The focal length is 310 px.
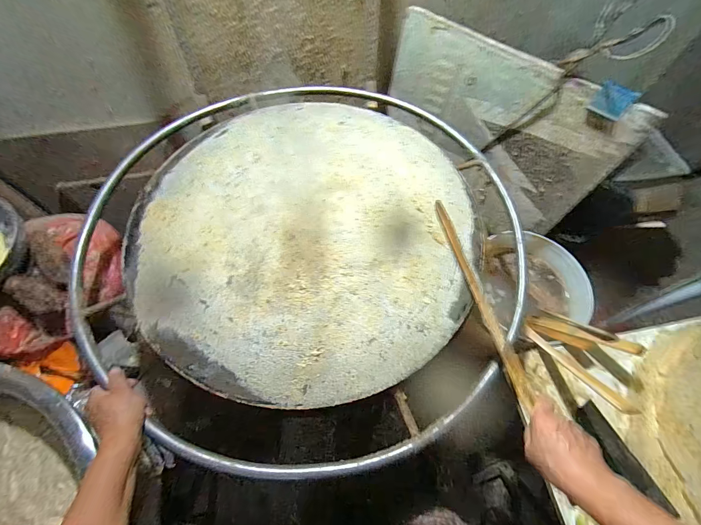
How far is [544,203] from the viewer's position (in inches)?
33.26

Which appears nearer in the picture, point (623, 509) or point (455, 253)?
point (623, 509)

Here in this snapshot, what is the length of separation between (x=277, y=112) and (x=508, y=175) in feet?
2.07

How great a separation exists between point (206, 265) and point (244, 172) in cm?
21.3

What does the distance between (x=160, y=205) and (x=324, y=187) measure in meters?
0.31

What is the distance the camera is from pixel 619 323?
1.17 meters

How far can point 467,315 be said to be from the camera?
1.652 ft

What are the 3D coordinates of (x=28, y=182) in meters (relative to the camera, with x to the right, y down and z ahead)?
(-0.974, -0.242, 0.932)

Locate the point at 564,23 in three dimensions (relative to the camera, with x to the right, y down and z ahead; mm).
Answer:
(592, -662, 853)

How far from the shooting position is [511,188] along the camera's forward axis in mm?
873

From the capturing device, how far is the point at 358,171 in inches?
24.85

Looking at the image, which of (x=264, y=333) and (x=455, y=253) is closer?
(x=264, y=333)

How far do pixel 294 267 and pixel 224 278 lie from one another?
117mm

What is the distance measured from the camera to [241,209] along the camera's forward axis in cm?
57.4

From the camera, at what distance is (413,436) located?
445mm

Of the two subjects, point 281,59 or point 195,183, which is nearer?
point 195,183

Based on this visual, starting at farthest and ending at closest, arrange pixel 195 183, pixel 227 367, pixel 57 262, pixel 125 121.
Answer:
pixel 125 121
pixel 57 262
pixel 195 183
pixel 227 367

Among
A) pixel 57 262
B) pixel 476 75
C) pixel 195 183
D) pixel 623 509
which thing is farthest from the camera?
pixel 476 75

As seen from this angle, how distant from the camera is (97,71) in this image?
2.616ft

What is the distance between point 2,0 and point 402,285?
3.229 feet

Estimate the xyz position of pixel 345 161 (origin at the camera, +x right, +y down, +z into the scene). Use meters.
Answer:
(-0.011, -0.211, 0.641)

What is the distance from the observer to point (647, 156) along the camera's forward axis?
1.05m

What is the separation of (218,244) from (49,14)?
685mm
